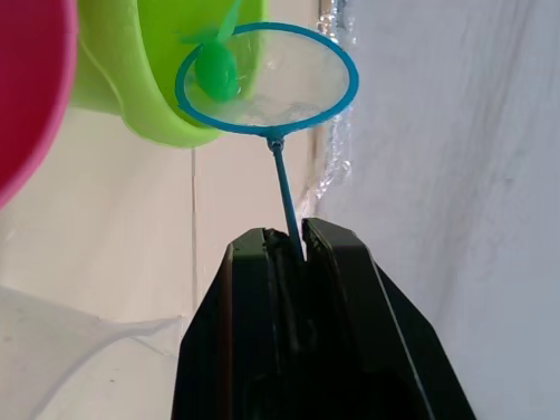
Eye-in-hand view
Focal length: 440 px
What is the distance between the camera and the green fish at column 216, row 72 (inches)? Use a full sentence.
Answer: Seen from the camera, the green fish at column 216, row 72 lies at a depth of 6.9 in.
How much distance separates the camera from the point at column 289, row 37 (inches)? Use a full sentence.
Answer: The depth of the point at column 289, row 37 is 7.9 in.
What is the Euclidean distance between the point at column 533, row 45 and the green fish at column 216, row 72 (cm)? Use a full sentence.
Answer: The vector from the point at column 533, row 45 to the green fish at column 216, row 72 has a length of 56.4 cm.
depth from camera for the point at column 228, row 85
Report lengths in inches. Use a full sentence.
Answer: The range from the camera to the point at column 228, row 85 is 6.9 in.
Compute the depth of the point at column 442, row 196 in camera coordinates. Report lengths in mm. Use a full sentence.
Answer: Looking through the camera, the point at column 442, row 196 is about 697 mm away.
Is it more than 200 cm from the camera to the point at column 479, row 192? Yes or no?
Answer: No.
